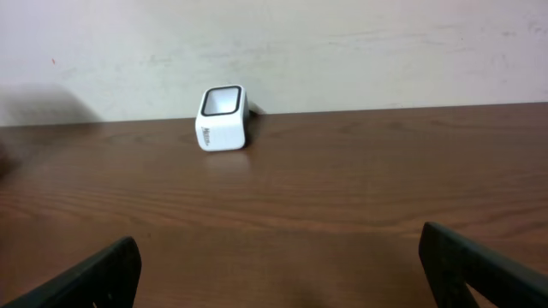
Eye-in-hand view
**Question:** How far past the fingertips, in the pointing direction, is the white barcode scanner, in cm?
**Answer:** 41.4 cm.

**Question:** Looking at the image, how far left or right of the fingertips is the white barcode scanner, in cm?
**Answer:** 8.9 cm left.

